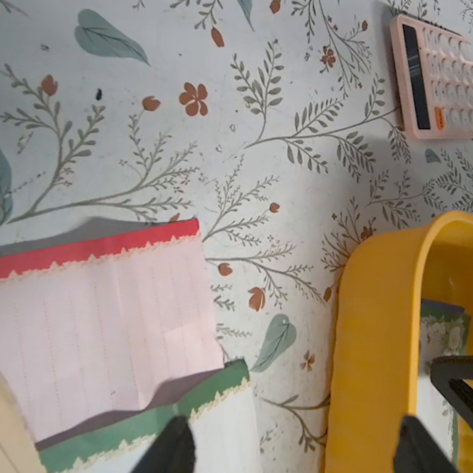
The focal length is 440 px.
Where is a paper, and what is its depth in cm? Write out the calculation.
Position in the image: (91, 318)
Endpoints: (61, 246), (95, 419)
Apparent span = sqrt((95 - 61)**2 + (419 - 246)**2) = 176 px
Real span ~ 6.4 cm
Distance = focal length * real span / apparent span = 440 * 6.4 / 176 = 16.0 cm
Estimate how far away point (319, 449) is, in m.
0.24
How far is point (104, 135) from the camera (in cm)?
18.5
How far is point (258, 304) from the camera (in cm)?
22.7
